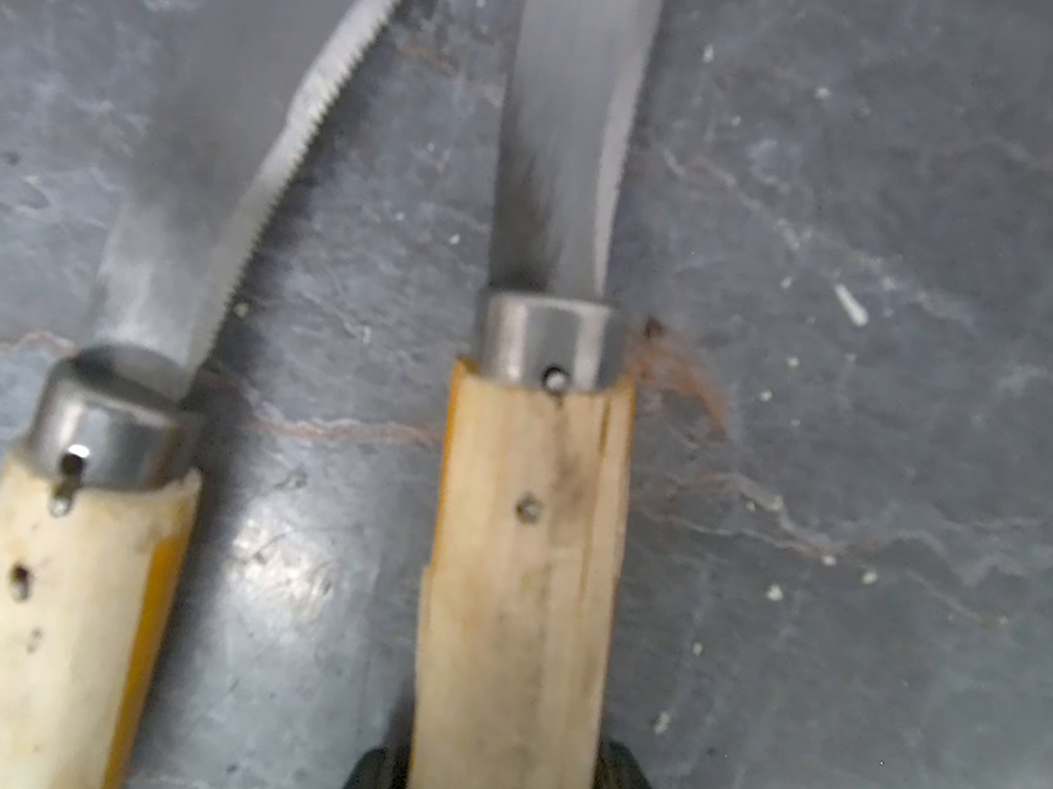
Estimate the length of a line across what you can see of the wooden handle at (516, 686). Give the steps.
Physical size: about 2.1 cm
Edge pixels: (416, 674), (601, 697)
Size in the image = sqrt((601 - 416)^2 + (697 - 674)^2) = 186 px
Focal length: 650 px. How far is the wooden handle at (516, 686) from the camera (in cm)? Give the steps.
Distance = focal length * physical size / size in the image = 650 * 2.1 / 186 = 7.3 cm
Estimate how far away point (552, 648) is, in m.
0.070
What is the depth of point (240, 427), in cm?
8.7
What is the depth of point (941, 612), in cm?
9.0
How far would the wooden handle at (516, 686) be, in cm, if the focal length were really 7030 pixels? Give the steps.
Distance = focal length * physical size / size in the image = 7030 * 2.1 / 186 = 79.4 cm
